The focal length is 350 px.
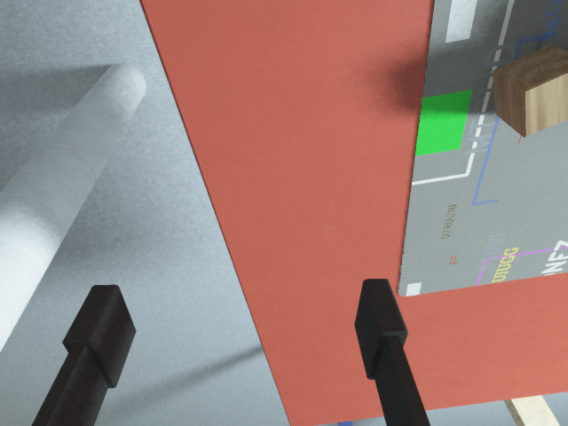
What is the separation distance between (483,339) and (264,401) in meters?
1.968

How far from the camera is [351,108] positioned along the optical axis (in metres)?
0.225

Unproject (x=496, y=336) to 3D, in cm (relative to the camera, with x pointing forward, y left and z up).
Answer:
(44.9, -27.5, -16.0)

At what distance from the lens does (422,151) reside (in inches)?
9.86

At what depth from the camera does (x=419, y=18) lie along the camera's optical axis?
7.60 inches

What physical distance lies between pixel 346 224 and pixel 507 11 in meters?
0.173

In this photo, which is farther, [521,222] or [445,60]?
[521,222]

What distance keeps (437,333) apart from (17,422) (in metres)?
2.599

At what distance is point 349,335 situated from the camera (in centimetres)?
41.8

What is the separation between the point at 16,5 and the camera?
69.8 centimetres

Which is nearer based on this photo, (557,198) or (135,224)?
(557,198)

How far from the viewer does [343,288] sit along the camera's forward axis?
1.162 feet

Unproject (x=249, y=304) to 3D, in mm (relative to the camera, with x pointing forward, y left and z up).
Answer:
(360, 35, -95)

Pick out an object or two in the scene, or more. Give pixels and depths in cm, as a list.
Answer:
- block (532, 90): 19.0 cm

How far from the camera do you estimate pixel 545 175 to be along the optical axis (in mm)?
274

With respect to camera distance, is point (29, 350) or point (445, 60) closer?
point (445, 60)

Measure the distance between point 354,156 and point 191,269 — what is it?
111.4cm

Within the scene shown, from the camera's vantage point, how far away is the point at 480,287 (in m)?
0.373
